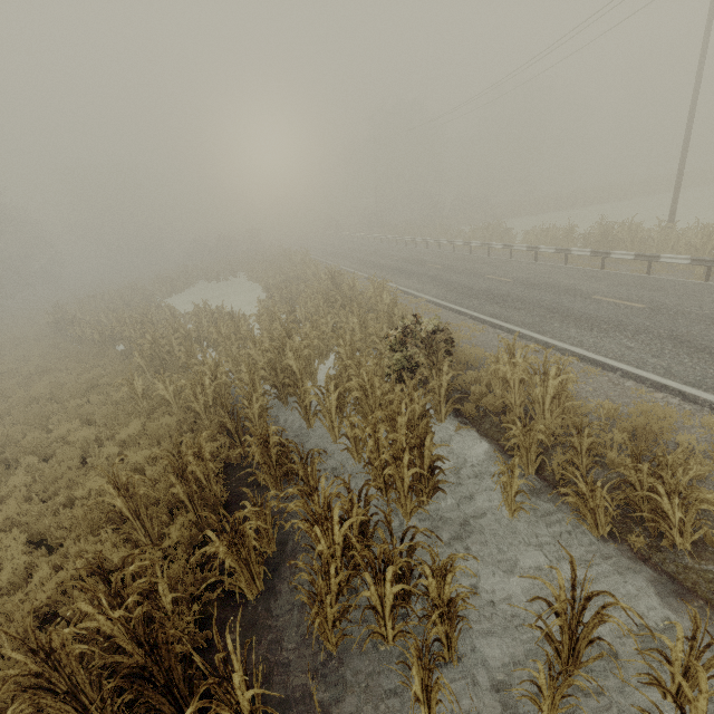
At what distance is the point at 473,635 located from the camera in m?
4.45

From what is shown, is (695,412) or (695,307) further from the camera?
(695,307)

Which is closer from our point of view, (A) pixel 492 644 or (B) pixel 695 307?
(A) pixel 492 644

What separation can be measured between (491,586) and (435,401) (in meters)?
3.89

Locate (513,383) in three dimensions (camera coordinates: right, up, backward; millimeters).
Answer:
(3248, -543, -7398)

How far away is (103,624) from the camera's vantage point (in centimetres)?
404

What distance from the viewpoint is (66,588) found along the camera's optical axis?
18.6 feet

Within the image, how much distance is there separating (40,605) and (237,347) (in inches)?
342

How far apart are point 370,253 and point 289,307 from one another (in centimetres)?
1702

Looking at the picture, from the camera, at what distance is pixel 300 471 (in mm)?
6184

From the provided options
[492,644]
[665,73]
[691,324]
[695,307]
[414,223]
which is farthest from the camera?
[665,73]

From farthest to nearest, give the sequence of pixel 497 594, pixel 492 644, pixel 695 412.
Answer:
pixel 695 412 → pixel 497 594 → pixel 492 644

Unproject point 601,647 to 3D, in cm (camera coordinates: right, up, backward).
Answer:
(285, -338, -415)

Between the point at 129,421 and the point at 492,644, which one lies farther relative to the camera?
the point at 129,421

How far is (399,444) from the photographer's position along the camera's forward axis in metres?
5.30

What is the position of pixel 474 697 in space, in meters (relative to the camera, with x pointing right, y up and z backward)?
(1.29, -3.74, -3.92)

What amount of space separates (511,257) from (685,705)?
2134 cm

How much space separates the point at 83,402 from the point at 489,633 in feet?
43.3

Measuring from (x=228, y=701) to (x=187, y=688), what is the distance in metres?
0.92

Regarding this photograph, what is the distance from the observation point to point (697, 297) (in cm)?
1126
